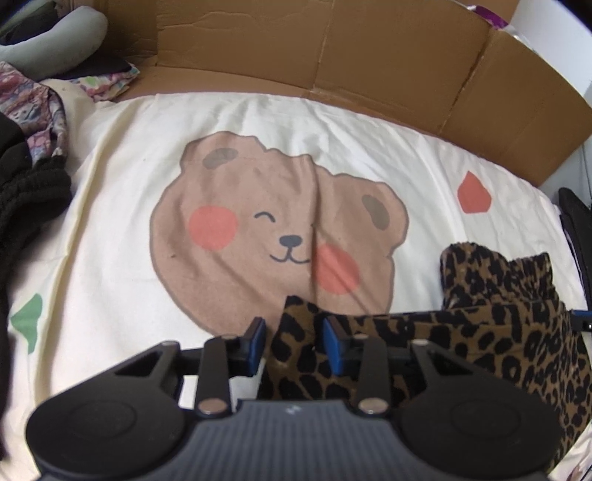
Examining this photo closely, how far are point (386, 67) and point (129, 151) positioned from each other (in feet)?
1.119

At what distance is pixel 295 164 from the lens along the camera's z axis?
0.223 m

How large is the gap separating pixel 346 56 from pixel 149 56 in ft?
1.107

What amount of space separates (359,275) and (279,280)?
0.179 feet

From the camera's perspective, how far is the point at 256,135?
0.233m

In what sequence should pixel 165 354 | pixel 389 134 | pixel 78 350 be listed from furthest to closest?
pixel 389 134
pixel 78 350
pixel 165 354

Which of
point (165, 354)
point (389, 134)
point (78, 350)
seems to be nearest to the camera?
point (165, 354)

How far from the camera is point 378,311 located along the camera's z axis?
0.170 meters

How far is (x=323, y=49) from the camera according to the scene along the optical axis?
296 millimetres

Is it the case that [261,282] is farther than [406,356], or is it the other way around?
[261,282]

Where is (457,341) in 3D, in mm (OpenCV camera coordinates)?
(94, 46, 135)

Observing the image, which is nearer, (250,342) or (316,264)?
(250,342)

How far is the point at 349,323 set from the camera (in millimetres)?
154

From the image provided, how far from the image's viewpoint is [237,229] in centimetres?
18.2

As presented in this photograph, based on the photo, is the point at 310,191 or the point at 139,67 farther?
the point at 139,67

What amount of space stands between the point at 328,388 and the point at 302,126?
0.773 feet

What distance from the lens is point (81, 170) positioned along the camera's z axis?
17.1 centimetres

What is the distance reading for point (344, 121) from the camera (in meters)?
0.273

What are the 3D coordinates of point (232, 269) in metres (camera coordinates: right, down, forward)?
(-0.040, 0.005, 0.168)

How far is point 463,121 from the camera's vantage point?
1.073 feet

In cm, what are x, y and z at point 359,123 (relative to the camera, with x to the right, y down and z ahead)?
(7.2, -16.1, 28.1)

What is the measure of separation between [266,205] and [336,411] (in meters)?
0.161

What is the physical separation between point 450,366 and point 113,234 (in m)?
0.210
